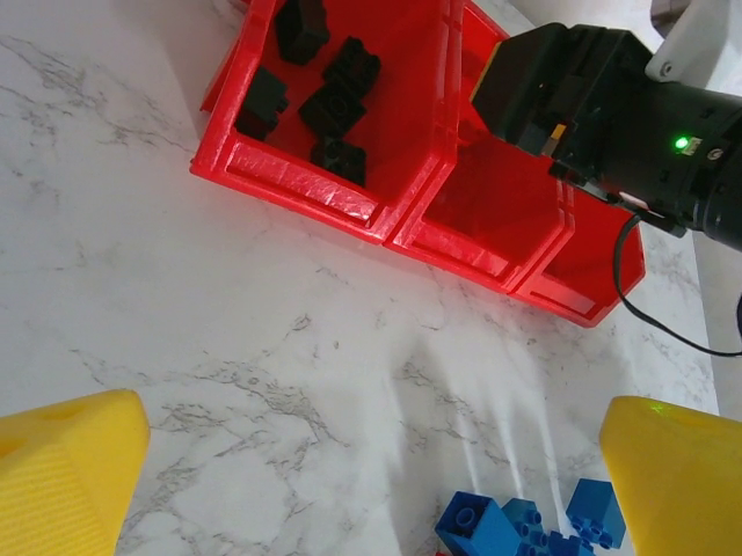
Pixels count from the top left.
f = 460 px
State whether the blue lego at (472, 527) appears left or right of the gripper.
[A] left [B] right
[B] right

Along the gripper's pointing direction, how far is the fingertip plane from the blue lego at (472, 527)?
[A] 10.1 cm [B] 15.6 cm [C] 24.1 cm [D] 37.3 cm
[A] 10.1 cm

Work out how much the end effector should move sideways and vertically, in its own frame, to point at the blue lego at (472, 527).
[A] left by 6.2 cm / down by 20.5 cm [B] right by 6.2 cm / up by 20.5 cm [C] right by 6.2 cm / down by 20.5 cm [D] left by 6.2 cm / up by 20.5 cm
[C] right by 6.2 cm / down by 20.5 cm

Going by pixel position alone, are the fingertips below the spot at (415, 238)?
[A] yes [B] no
[A] yes

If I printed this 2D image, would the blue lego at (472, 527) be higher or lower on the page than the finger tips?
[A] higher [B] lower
[B] lower

